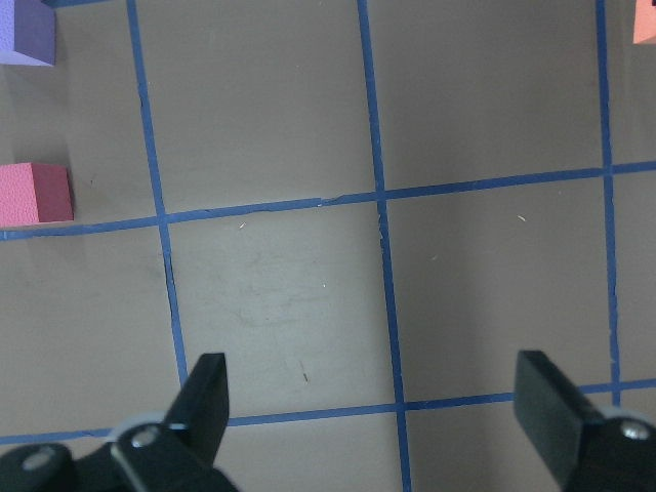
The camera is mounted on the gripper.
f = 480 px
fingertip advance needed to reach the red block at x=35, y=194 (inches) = 12
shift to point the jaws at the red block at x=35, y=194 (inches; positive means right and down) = (-12, -1)
